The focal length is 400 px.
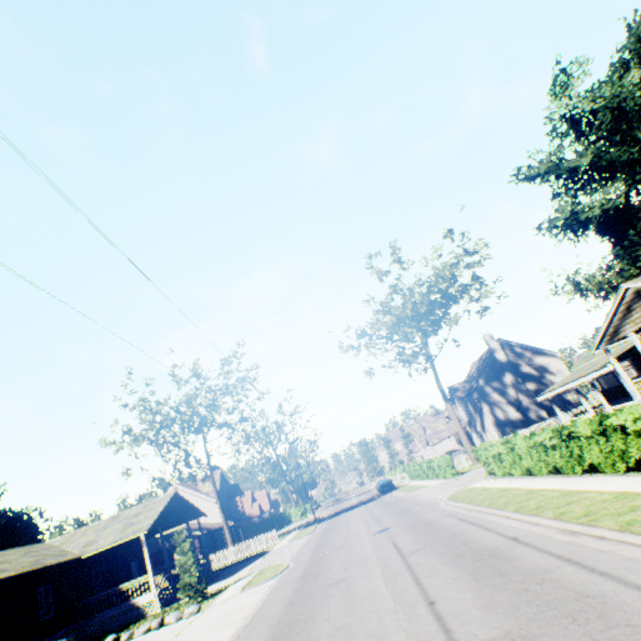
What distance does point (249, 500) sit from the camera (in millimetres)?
70563

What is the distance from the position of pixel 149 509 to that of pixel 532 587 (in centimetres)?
2678

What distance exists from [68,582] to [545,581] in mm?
26912

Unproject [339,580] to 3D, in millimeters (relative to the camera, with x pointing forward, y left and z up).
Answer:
(12874, -572, -8646)

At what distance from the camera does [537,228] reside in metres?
58.9

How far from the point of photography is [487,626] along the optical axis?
20.5ft

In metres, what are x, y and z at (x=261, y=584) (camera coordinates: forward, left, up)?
(17.54, 2.75, -12.14)

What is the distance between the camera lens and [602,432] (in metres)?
13.2

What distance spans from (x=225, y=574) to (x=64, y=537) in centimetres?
1231

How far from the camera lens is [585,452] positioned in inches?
551

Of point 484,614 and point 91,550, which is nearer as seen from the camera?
point 484,614

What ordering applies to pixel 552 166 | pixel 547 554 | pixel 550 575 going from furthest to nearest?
1. pixel 552 166
2. pixel 547 554
3. pixel 550 575

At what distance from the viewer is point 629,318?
2365cm

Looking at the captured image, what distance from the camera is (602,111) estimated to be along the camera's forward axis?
153 ft

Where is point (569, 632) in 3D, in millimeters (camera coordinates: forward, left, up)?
(5331, -3249, -4138)

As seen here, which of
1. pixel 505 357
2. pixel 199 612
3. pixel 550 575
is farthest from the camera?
pixel 505 357

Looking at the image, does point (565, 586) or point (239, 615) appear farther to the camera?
point (239, 615)

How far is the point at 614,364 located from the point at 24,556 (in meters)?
37.8

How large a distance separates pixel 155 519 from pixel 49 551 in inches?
287

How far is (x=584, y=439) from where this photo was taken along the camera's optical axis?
13.8 meters

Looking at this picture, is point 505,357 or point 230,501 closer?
point 505,357

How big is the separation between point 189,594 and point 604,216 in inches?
2298

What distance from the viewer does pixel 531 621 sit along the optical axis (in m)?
5.96
